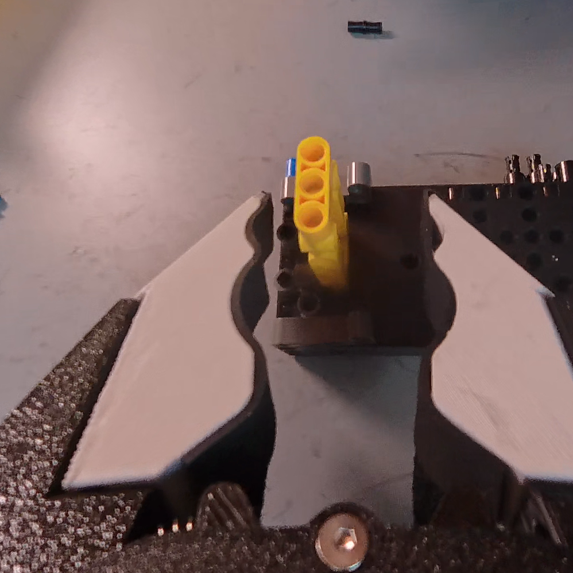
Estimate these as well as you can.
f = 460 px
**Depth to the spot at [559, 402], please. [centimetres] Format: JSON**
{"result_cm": 6.9}

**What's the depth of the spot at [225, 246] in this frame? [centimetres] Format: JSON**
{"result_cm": 11.2}

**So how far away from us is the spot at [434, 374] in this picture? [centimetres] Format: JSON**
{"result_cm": 7.5}

